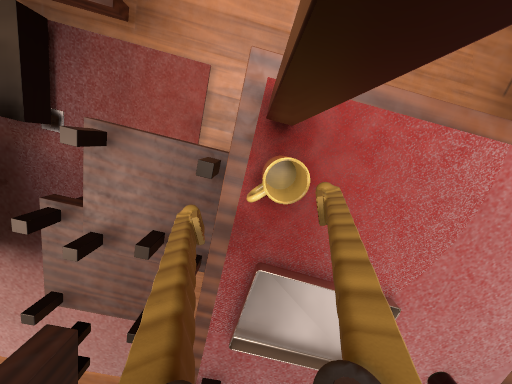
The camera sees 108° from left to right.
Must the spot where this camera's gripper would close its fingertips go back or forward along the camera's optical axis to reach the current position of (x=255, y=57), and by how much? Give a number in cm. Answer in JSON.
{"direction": "forward", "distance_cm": 6.5}

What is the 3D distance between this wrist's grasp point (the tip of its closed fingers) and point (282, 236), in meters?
0.170

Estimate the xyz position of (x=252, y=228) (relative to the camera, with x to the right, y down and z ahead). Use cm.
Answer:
(-0.7, 7.4, 37.4)

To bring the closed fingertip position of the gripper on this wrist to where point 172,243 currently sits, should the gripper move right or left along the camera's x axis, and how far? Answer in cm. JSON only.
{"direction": "left", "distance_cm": 6.9}

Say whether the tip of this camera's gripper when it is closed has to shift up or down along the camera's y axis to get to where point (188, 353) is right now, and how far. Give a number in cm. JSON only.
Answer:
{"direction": "down", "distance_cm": 4.5}

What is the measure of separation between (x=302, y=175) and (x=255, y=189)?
0.084 meters

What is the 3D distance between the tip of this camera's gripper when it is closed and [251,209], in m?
0.132

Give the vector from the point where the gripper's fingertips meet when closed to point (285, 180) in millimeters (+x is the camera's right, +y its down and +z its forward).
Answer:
(51, -42, 110)

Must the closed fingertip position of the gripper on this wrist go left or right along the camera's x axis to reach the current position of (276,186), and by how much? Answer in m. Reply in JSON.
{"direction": "right", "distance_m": 0.035}

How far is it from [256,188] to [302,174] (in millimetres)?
83

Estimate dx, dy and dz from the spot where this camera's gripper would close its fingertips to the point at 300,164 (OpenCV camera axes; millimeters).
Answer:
(61, -60, 33)

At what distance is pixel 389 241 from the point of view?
381 mm

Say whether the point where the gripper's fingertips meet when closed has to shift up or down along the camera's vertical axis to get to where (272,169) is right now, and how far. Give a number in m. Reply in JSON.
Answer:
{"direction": "up", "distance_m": 0.062}

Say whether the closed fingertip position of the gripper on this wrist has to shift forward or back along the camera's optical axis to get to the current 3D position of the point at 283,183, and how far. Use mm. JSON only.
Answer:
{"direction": "forward", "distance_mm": 111}

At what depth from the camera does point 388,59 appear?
72mm

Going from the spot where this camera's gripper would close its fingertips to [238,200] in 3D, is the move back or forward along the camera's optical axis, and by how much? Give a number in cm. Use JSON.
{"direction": "forward", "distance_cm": 12.6}

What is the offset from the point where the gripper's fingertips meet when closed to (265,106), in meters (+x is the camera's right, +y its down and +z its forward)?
(0.013, -0.166, 0.083)

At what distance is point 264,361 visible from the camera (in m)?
0.468

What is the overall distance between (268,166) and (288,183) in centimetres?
9.0

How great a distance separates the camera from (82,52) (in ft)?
3.075
